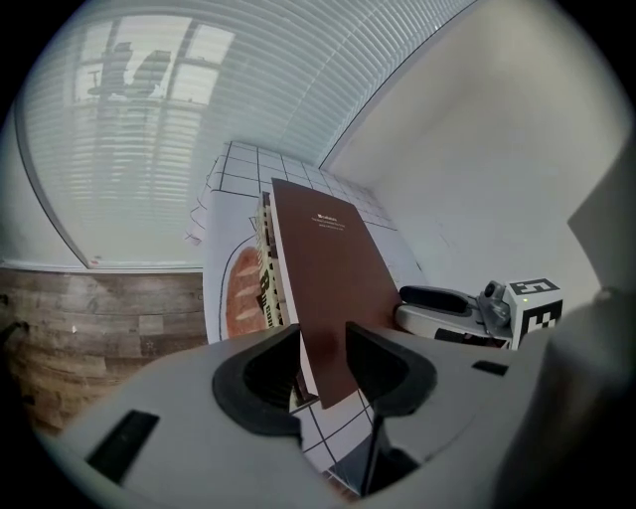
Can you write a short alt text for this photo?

A wrist-camera view of a gripper reaching toward a brown book on a cloth-covered table, with a glass partition and blinds behind it.

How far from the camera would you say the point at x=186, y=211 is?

39.8 cm.

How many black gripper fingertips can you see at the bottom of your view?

There are two black gripper fingertips.

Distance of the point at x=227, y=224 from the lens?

18.1 cm.

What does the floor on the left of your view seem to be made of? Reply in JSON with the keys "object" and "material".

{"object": "floor", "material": "wood or wood-look planks"}

